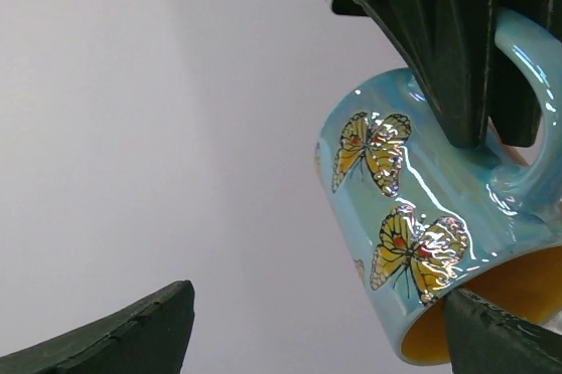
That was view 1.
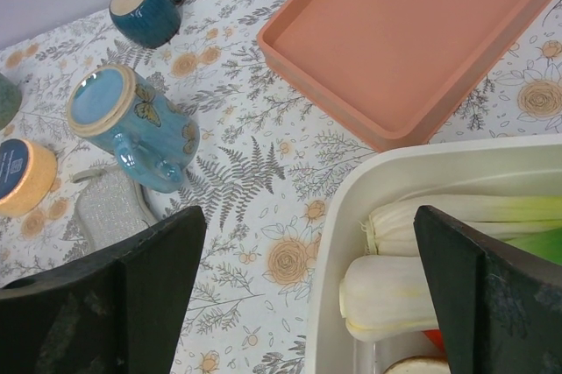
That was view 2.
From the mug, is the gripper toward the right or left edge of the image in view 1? left
